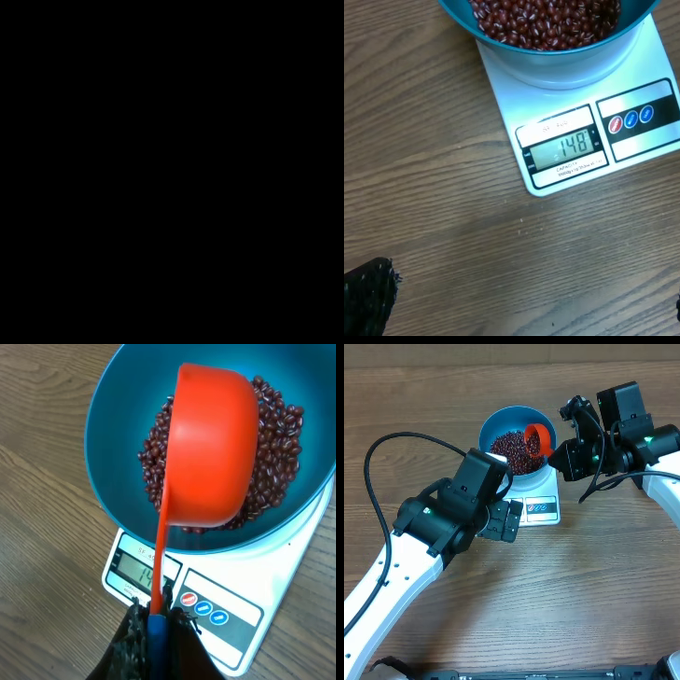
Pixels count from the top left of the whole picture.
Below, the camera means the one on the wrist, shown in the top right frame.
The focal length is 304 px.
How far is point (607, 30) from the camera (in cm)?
23.5
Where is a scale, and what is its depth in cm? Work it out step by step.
Location: (648, 70)
Edges: (504, 121), (670, 65)
Apparent size = √((670 − 504)² + (121 − 65)²) = 175 px
Physical size ≈ 15.1 cm
Depth = focal length × physical size / apparent size = 304 × 15.1 / 175 = 26.2 cm
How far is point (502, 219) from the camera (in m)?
0.275
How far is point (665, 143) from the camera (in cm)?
26.4
